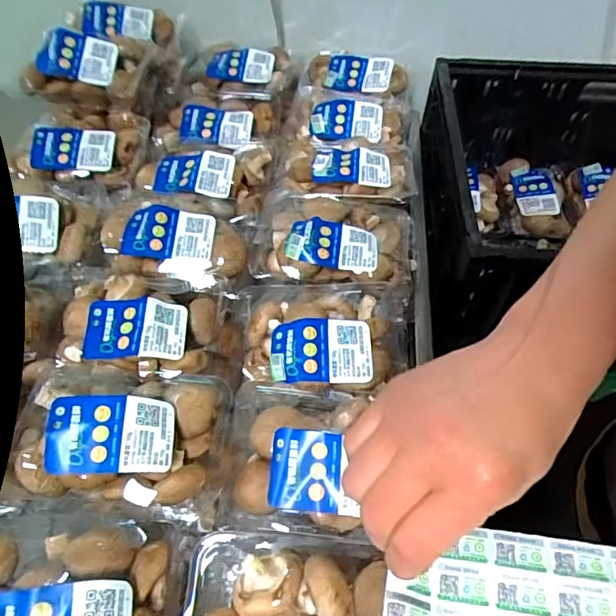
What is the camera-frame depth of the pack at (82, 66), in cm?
67.5
